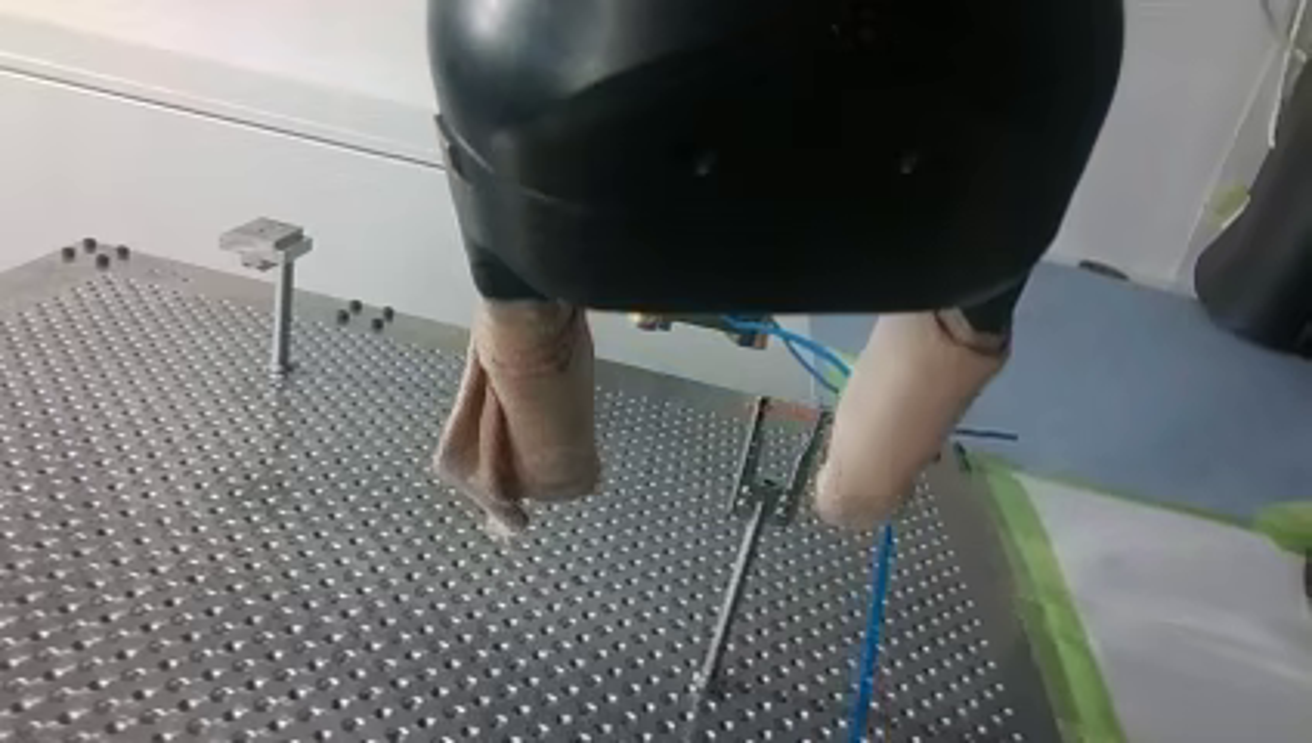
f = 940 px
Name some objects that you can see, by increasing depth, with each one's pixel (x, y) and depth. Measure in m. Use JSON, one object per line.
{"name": "metal rod", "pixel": [731, 602], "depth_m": 0.472}
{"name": "metal post stand", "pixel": [264, 243], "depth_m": 0.618}
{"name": "metal rod", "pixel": [286, 277], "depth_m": 0.671}

